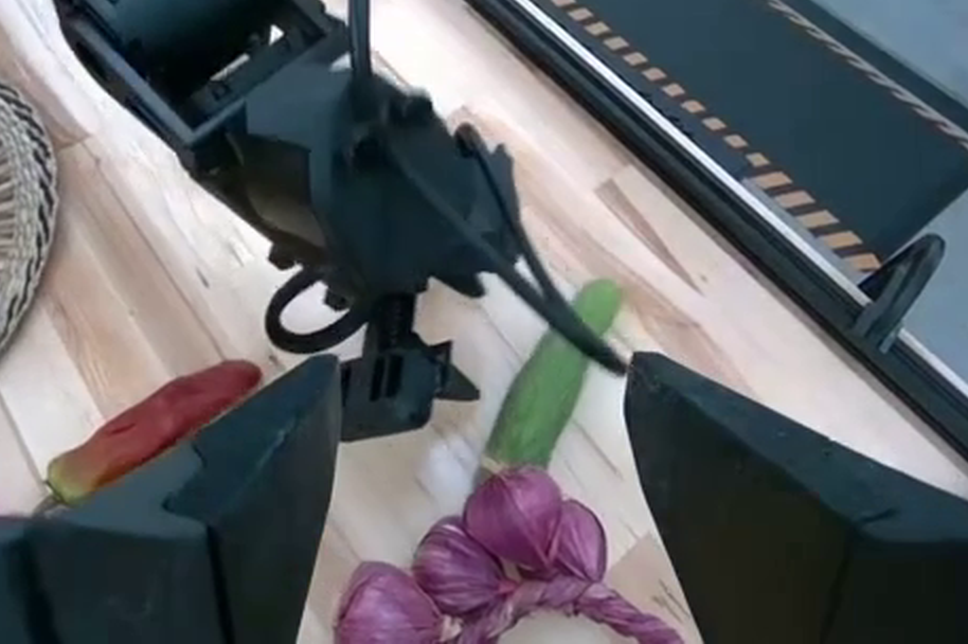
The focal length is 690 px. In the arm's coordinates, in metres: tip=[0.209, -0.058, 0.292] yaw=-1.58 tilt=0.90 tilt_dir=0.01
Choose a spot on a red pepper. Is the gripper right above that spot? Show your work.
Red pepper: pixel (204, 392)
Spot straight below the gripper: (457, 589)
Offset right in the picture ≈ -0.143 m
Offset up in the picture ≈ 0.105 m
Picture right, in the arm's axes = (cos(yaw), sin(yaw)) = (cos(-1.58), sin(-1.58)) = (-0.009, -1.000)
Picture up, in the arm's axes = (-sin(yaw), cos(yaw)) = (1.000, -0.009)
Move = offset right · picture right + offset up · picture up = -0.143 · (-0.009, -1.000) + 0.105 · (1.000, -0.009) = (0.106, 0.142) m
Goal = tip + move = (0.209, -0.058) + (0.106, 0.142) = (0.315, 0.084) m
Length of the move = √(0.106² + 0.142²) = 0.177 m
Lined up (within 0.02 m)? 0.177 ≥ 0.02, so no
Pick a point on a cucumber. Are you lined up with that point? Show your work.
Cucumber: pixel (547, 386)
Spot straight below the gripper: (457, 589)
Offset right in the picture ≈ 0.056 m
Offset up in the picture ≈ 0.112 m
Picture right, in the arm's axes = (cos(yaw), sin(yaw)) = (cos(-1.58), sin(-1.58)) = (-0.009, -1.000)
Picture up, in the arm's axes = (-sin(yaw), cos(yaw)) = (1.000, -0.009)
Move = offset right · picture right + offset up · picture up = 0.056 · (-0.009, -1.000) + 0.112 · (1.000, -0.009) = (0.111, -0.057) m
Goal = tip + move = (0.209, -0.058) + (0.111, -0.057) = (0.320, -0.115) m
Length of the move = √(0.111² + (-0.057)²) = 0.125 m
Lined up (within 0.02 m)? 0.125 ≥ 0.02, so no
